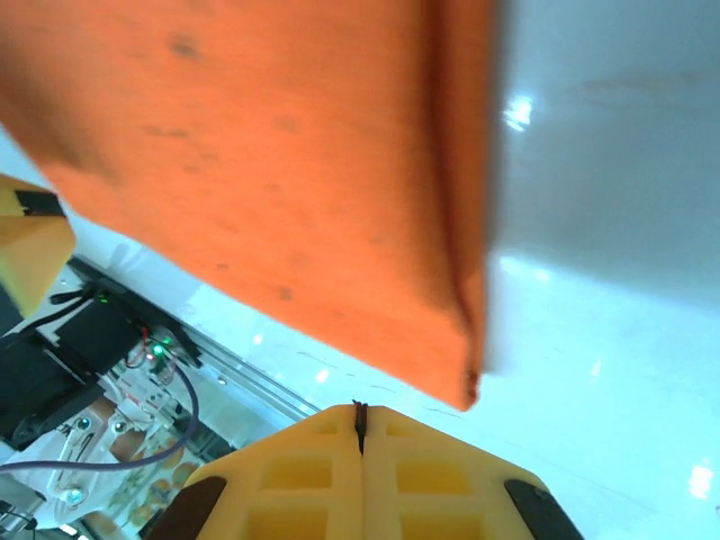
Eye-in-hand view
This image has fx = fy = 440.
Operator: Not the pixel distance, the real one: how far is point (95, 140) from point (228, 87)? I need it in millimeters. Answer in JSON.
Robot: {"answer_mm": 99}
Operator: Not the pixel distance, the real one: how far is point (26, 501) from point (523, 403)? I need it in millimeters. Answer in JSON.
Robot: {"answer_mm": 1039}
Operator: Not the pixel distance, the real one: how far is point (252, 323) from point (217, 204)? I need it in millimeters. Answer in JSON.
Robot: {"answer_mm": 109}
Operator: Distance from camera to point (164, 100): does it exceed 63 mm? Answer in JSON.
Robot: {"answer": true}
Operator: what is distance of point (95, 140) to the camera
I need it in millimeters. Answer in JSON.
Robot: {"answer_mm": 172}
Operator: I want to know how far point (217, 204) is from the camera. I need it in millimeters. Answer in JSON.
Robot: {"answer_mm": 145}
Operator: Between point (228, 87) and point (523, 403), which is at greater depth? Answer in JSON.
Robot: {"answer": "point (523, 403)"}
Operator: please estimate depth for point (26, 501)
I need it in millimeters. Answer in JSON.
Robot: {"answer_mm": 821}
